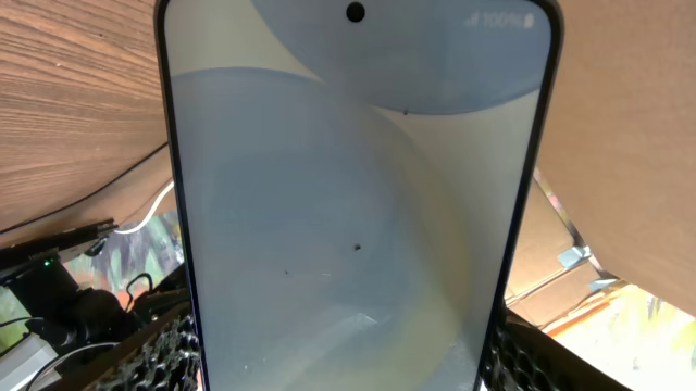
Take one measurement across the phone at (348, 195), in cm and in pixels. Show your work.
Real size ≈ 7.4 cm
Edge pixels: (177, 195), (525, 195)
Size in the image = 525 - 177 = 348 px
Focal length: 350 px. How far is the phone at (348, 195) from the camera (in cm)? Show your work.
Distance from the camera = focal length * real size / size in the image = 350 * 7.4 / 348 = 7.4 cm
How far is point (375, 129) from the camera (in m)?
0.07
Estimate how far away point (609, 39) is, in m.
0.40
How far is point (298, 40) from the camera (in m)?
0.07
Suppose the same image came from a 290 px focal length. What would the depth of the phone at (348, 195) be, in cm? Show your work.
Distance from the camera = focal length * real size / size in the image = 290 * 7.4 / 348 = 6.2 cm
